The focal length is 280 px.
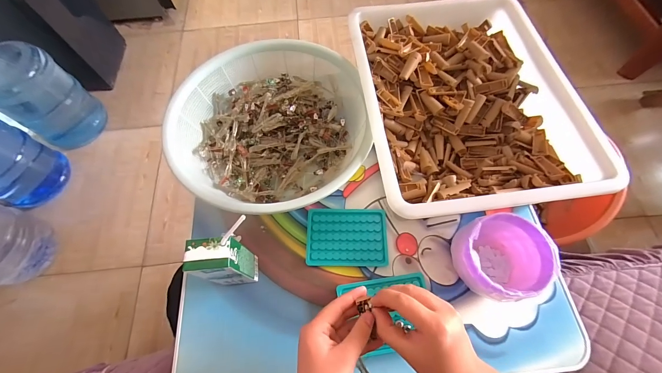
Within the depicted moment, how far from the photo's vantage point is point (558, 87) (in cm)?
44.8

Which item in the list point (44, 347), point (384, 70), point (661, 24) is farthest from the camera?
point (661, 24)

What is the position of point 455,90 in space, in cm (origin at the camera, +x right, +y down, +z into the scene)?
(22.3, -17.1, 50.3)

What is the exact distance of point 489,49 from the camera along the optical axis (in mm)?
520

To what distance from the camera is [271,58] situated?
0.531 m

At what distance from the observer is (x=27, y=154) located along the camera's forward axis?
3.209ft

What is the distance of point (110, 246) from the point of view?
106.4 cm

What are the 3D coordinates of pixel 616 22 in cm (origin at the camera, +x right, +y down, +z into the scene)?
(121.7, -70.0, 119.8)

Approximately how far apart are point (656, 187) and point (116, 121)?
7.158 feet

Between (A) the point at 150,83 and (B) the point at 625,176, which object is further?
(A) the point at 150,83

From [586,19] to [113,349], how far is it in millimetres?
2306

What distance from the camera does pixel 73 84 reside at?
1079 millimetres

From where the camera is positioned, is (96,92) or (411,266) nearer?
(411,266)

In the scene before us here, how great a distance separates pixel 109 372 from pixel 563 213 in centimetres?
105.2

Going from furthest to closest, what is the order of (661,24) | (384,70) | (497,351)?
(661,24), (384,70), (497,351)

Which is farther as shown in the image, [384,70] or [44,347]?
[44,347]

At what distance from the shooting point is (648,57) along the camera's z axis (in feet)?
3.754

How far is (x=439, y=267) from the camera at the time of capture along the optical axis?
446 millimetres

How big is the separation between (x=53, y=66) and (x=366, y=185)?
4.004 ft

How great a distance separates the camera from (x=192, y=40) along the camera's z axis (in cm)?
140.9

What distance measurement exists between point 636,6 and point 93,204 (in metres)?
2.272

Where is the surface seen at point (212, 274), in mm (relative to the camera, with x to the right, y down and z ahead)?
(-158, 117, 374)

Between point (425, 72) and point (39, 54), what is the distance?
1.263 meters
